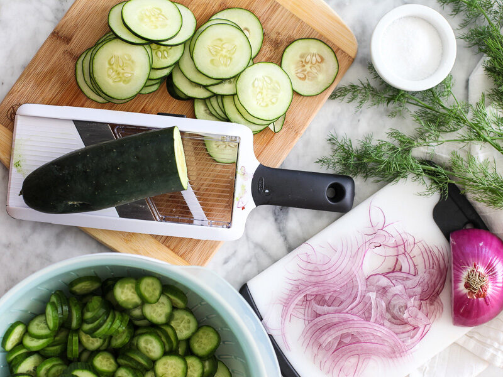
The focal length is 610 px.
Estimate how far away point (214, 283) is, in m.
0.450
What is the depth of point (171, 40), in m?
0.511
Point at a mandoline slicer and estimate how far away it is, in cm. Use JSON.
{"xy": [168, 212], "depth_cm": 52.6}
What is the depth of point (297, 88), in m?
0.545
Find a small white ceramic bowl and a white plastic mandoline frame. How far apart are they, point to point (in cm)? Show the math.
Small white ceramic bowl: at (444, 38), depth ≈ 52.9 cm
White plastic mandoline frame: at (63, 139), depth ≈ 51.7 cm
Difference across the image ≈ 33.8 cm
Depth difference = 52.9 − 51.7 = 1.2 cm
Distance = √(difference across the image² + depth difference²) = √(33.8² + 1.2²) = 33.8 cm
